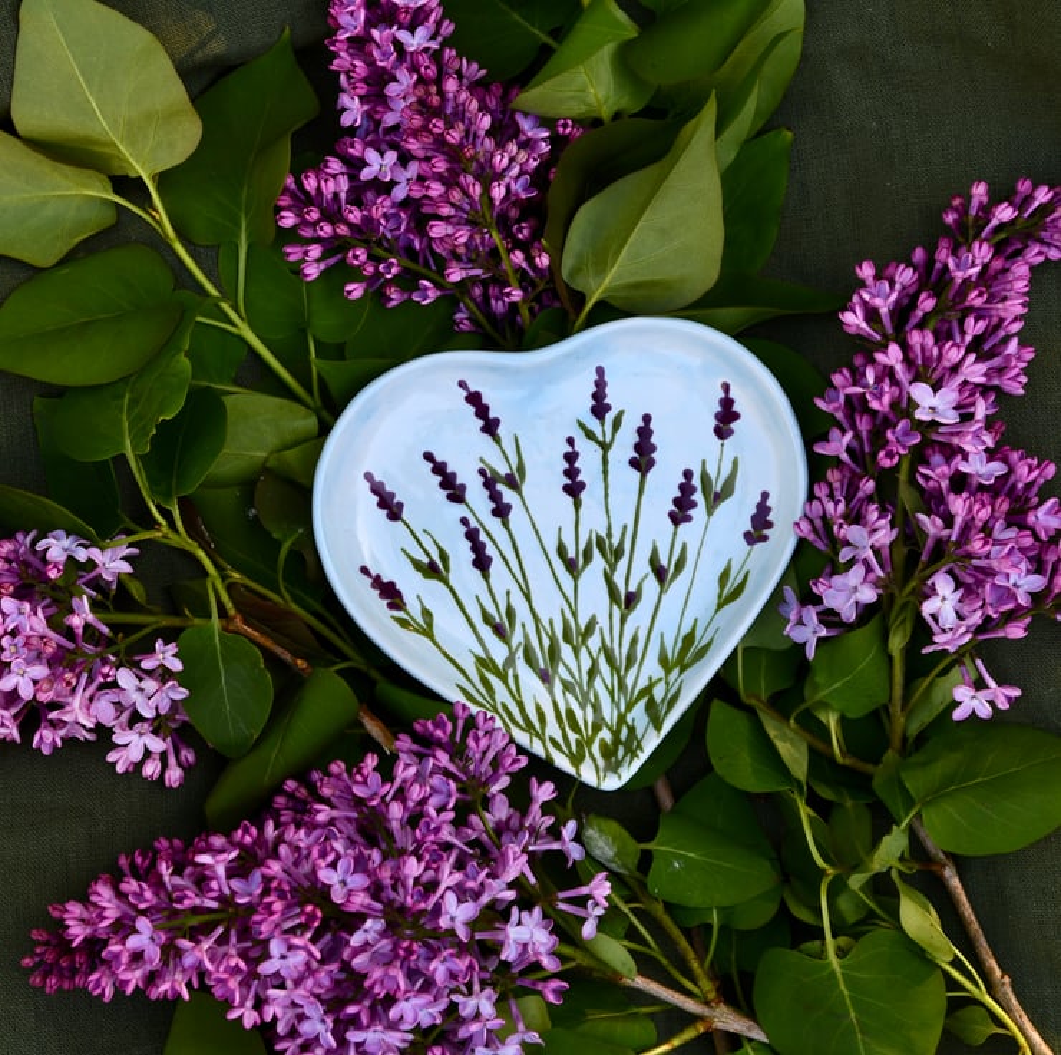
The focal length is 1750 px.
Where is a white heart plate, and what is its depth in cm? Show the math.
Location: (558, 542)
Edges: (326, 568), (803, 490)
Size in pixels = √((803 - 326)² + (568 - 490)²) = 483 px
Real size ≈ 12.6 cm
Distance = focal length × real size / size in pixels = 1750 × 12.6 / 483 = 45.7 cm
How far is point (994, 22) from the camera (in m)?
0.461
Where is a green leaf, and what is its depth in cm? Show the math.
Location: (653, 230)
Edges: (588, 306), (714, 103)
Size in pixels = √((714 - 588)² + (306 - 103)²) = 239 px
Real size ≈ 5.9 cm
Distance = focal length × real size / size in pixels = 1750 × 5.9 / 239 = 43.2 cm
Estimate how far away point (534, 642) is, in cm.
45.9
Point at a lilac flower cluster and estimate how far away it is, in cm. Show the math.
Location: (350, 906)
Edges: (23, 962), (600, 876)
Size in pixels = √((600 - 23)² + (962 - 876)²) = 583 px
Real size ≈ 13.5 cm
Distance = focal length × real size / size in pixels = 1750 × 13.5 / 583 = 40.5 cm
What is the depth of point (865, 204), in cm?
46.5
